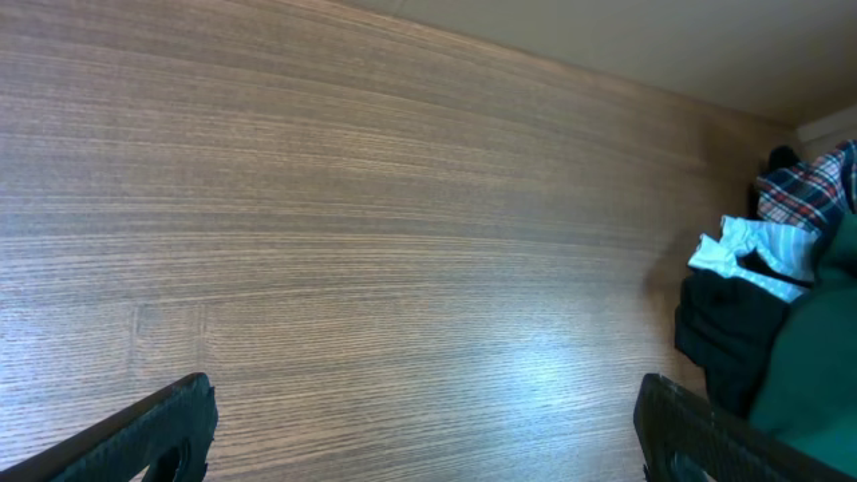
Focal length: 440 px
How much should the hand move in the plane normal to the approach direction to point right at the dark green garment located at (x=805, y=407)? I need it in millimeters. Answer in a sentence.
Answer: To line the gripper up with the dark green garment located at (x=805, y=407) in its own frame, it should move 330 millimeters to the right and 224 millimeters down.
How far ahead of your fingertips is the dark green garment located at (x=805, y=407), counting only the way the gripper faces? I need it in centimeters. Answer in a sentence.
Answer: Projected onto the approach axis, the distance from the fingertips to the dark green garment located at (x=805, y=407) comes to 20.5 centimeters.
